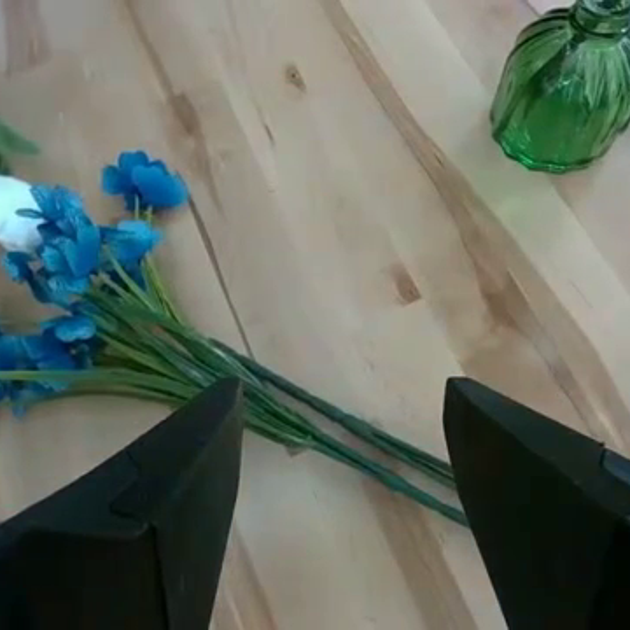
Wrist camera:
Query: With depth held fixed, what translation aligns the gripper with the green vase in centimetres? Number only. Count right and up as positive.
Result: +10.9, +6.9
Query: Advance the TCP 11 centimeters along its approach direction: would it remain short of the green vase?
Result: yes
